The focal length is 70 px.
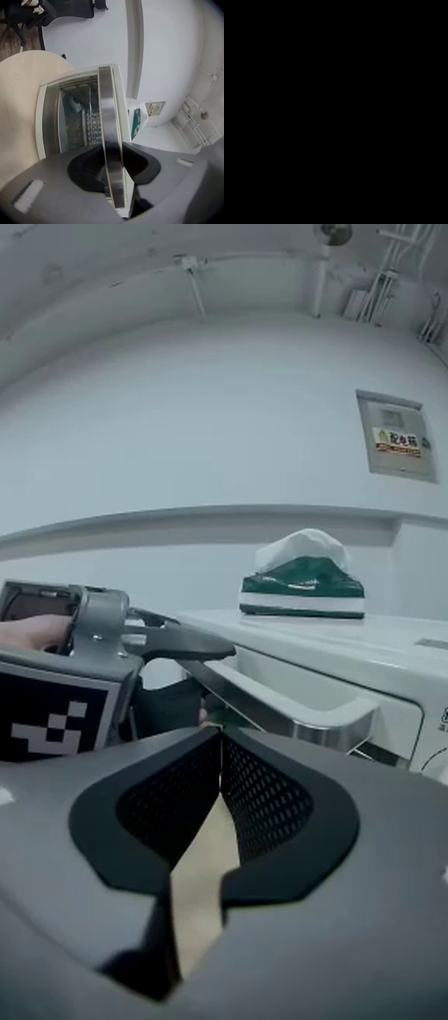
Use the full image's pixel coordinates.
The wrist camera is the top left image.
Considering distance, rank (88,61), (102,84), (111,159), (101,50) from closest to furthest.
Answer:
(111,159) < (102,84) < (101,50) < (88,61)

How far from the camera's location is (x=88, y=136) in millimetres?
338

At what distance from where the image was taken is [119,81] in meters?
0.133

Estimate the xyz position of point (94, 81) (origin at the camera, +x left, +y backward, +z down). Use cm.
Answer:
(4.8, -16.6, -8.2)

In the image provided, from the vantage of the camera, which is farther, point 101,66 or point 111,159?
point 101,66

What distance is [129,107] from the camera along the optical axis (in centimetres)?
17.3

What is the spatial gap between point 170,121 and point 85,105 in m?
2.631

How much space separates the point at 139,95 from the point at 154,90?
0.308 metres

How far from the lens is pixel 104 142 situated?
8.4 centimetres

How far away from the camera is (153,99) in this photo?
3.704 ft

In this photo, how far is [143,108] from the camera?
0.761 feet

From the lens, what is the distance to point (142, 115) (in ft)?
0.796

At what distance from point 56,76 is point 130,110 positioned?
233 millimetres

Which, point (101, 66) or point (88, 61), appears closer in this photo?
point (101, 66)

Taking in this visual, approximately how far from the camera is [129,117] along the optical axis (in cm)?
18.2

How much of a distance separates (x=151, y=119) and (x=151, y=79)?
1.101 m

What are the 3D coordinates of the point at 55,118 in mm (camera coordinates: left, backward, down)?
(187, -179, 23)

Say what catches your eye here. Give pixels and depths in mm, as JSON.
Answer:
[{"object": "silver door handle", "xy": [108, 127], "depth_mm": 88}]
